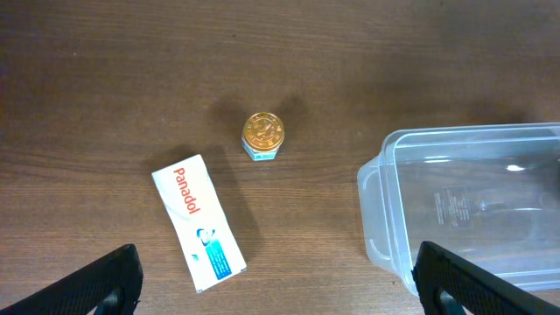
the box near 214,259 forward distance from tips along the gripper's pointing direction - 12.2 cm
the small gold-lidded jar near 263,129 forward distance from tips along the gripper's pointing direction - 18.8 cm
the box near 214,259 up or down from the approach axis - Down
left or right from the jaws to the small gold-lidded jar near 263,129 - Left
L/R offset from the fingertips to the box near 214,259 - Left by 6.1 cm
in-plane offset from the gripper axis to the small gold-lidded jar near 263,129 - Left by 1.7 cm, down by 2.4 cm
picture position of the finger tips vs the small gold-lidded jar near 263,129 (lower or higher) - Lower
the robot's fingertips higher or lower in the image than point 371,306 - Higher
